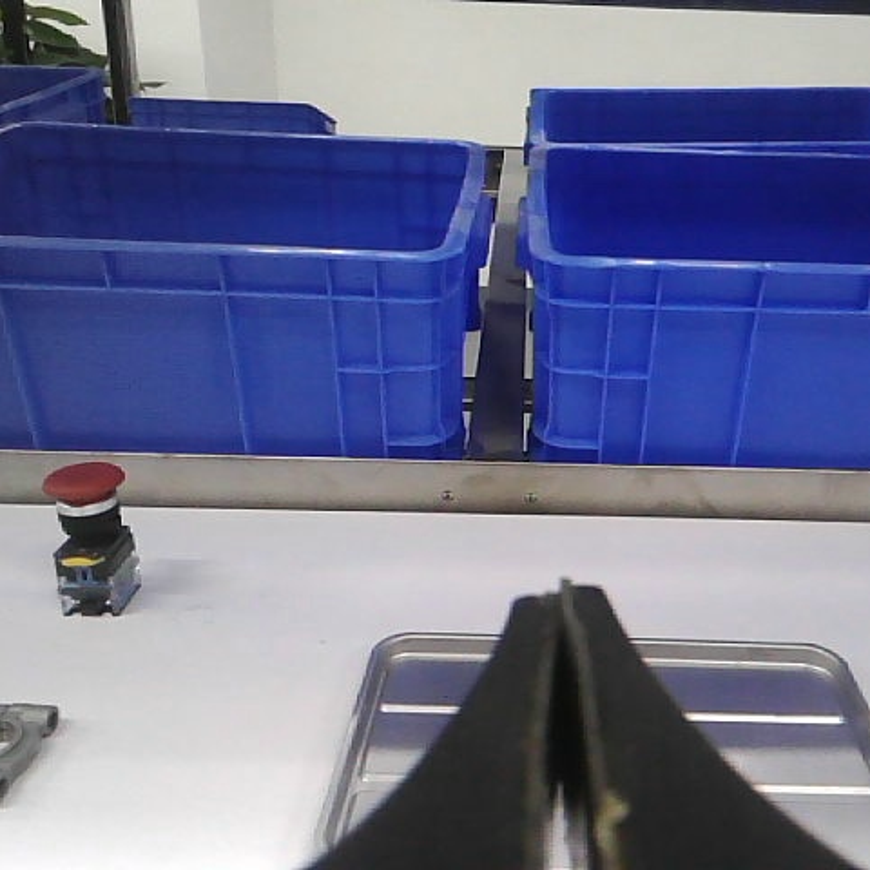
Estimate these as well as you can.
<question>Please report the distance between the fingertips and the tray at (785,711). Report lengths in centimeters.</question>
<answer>34.2</answer>
